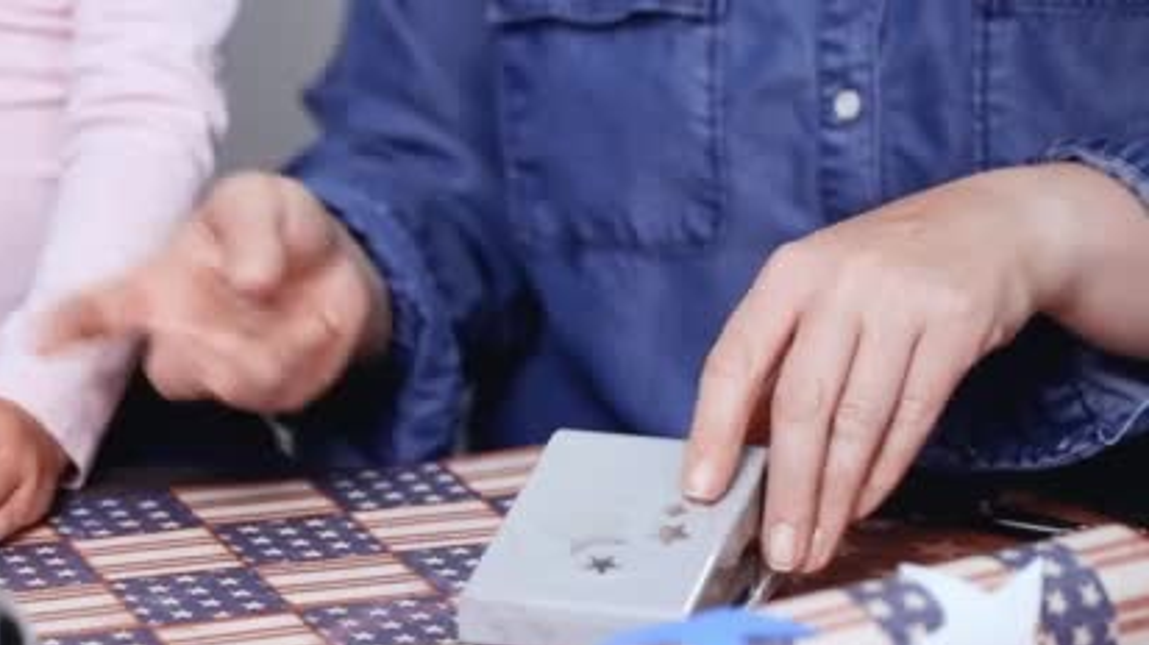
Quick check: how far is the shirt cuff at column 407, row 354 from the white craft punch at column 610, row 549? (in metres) 0.36 m
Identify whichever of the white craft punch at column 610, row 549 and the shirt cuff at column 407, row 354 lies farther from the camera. The shirt cuff
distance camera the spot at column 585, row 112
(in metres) 1.74 m
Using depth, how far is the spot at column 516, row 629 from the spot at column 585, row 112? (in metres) 0.50 m
